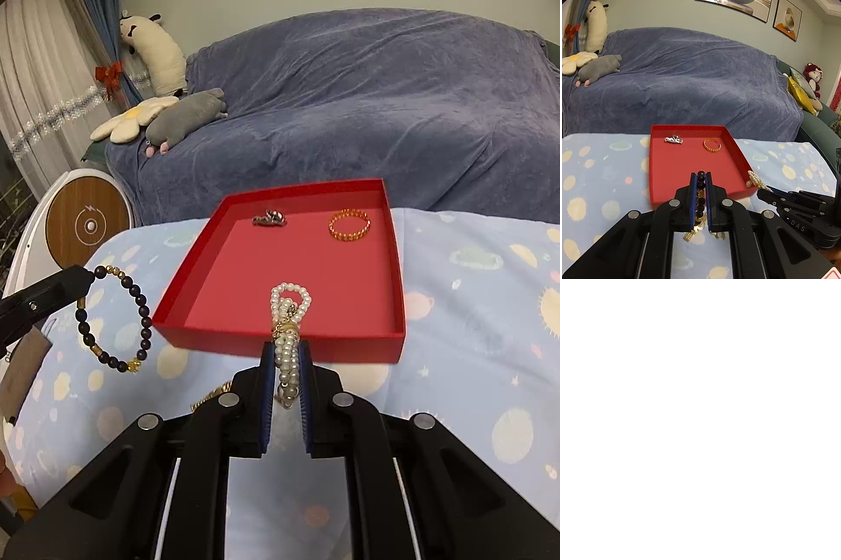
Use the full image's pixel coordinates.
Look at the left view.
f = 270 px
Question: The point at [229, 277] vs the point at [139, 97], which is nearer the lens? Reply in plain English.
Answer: The point at [229, 277] is in front.

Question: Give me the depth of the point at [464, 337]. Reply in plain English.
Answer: I'd estimate 0.20 metres.

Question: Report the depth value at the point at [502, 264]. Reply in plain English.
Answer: 0.23 metres or so.

